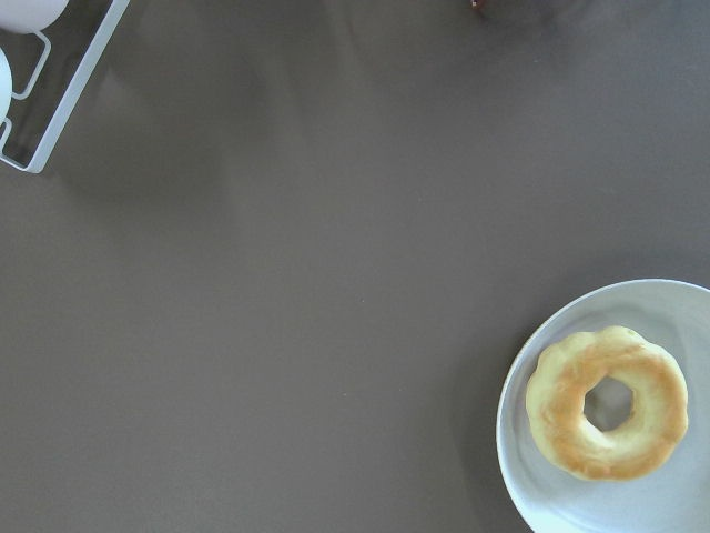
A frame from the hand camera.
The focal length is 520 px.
I'd like the distance from the camera to the spot at pixel x=555, y=229. Roughly is fine. Tell me briefly.
Answer: In camera coordinates, the spot at pixel x=555, y=229 has a depth of 35 cm.
The spot at pixel x=536, y=514: less than 60 cm from camera?
Answer: Yes
How much distance separates the camera from the spot at pixel x=492, y=239? Roughly is fine. Tell me briefly.
Answer: Measured from the camera, the spot at pixel x=492, y=239 is 35 cm away.
What's the camera depth reading for the spot at pixel x=235, y=116? Roughly is fine. Tell me briefly.
Answer: The camera is separated from the spot at pixel x=235, y=116 by 35 cm.
distance camera the spot at pixel x=544, y=509
Roughly is fine. Tell me briefly.
Answer: In camera coordinates, the spot at pixel x=544, y=509 has a depth of 35 cm.
